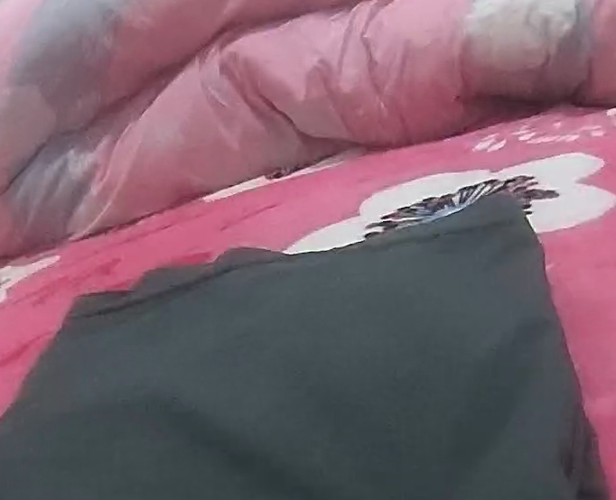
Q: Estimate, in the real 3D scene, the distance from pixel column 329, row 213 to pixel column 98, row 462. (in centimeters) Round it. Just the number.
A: 40
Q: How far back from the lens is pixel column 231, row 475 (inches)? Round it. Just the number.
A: 7
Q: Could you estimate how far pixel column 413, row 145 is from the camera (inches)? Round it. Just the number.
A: 30
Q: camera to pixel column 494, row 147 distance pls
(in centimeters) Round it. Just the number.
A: 63
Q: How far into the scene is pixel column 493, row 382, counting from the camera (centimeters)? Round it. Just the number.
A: 16
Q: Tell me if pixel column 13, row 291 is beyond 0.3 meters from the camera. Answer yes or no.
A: Yes
